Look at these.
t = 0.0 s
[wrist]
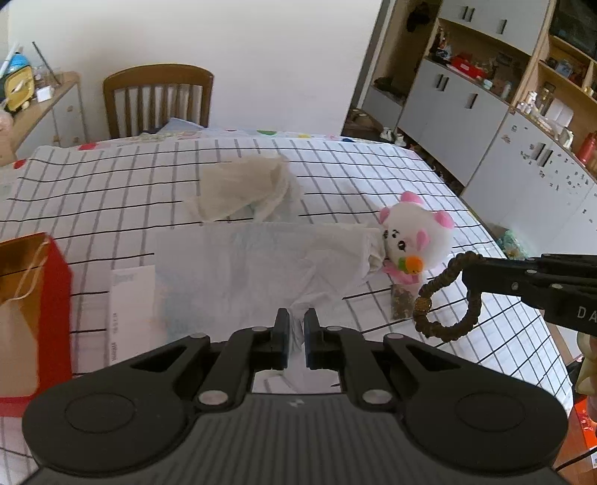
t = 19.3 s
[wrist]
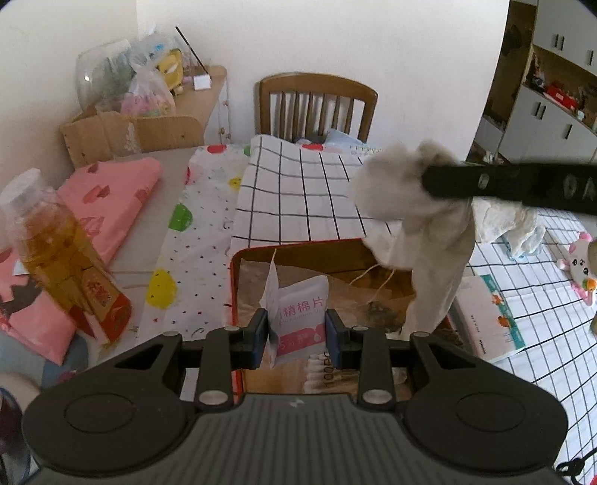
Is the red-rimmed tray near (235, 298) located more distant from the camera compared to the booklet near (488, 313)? no
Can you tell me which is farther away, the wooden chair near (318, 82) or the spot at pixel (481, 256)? I think the wooden chair near (318, 82).
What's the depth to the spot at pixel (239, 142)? It's 1157 millimeters away.
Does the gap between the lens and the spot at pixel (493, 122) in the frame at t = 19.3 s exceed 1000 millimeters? yes
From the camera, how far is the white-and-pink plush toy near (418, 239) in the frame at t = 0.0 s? 318 millimeters from the camera.
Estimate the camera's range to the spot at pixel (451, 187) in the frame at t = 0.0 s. I'd estimate 2113 millimeters.
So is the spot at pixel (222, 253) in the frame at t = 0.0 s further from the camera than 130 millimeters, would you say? yes
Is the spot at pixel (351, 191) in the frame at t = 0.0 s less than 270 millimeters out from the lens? no
